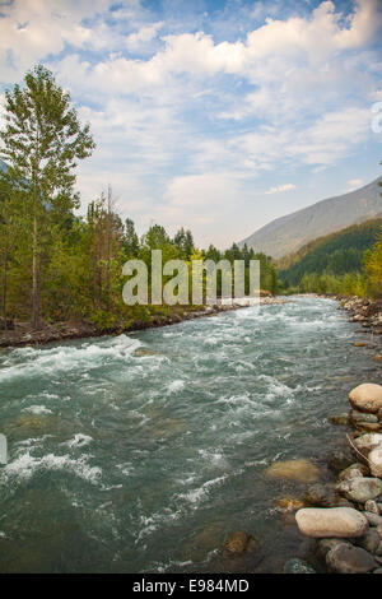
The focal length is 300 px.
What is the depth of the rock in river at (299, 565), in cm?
362.5
